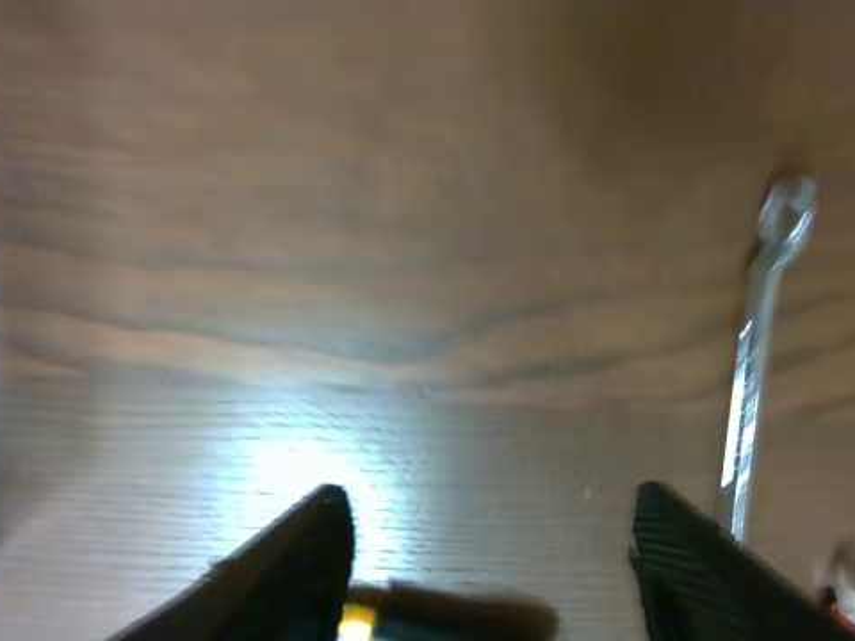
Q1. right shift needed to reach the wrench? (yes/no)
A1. Yes

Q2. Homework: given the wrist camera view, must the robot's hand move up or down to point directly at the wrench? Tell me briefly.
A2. Go up to aim at the wrench.

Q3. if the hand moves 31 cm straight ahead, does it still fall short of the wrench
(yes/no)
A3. No

